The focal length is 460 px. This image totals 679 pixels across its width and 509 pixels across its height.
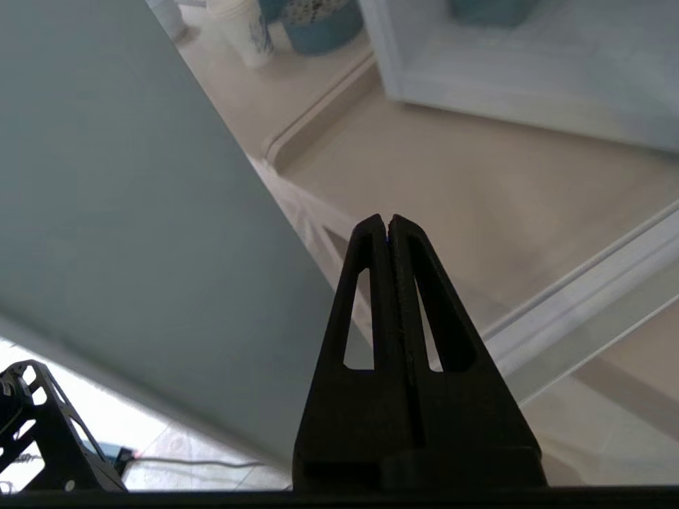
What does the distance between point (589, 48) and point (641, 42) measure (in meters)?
0.04

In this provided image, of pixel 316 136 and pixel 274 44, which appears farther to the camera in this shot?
pixel 274 44

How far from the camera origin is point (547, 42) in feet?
1.45

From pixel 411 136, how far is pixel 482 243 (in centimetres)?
17.1

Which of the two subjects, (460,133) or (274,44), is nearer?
(460,133)

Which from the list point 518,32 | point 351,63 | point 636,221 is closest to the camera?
point 636,221

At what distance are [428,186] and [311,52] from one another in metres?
0.34

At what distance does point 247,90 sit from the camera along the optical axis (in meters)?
0.71

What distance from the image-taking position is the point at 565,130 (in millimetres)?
420

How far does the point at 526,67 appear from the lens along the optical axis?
1.427 ft

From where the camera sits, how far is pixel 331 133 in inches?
22.49

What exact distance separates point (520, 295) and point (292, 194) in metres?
0.28

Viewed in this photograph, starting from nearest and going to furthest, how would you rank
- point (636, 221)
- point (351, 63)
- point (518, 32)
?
point (636, 221) < point (518, 32) < point (351, 63)

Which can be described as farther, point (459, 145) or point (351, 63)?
point (351, 63)

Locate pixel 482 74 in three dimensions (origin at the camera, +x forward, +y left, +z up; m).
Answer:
(0.454, -0.143, 0.180)

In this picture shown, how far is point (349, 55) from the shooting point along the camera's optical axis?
26.15 inches

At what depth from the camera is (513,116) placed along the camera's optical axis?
0.44 meters

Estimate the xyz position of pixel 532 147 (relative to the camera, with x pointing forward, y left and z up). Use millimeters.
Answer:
(443, -189, 105)

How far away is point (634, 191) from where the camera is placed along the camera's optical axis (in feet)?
1.24

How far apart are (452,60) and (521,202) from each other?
180 mm

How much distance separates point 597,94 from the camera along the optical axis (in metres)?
0.39

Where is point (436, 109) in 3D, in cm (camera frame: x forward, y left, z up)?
(52.6, -11.1, 16.8)

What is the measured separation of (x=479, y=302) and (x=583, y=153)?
0.18 m
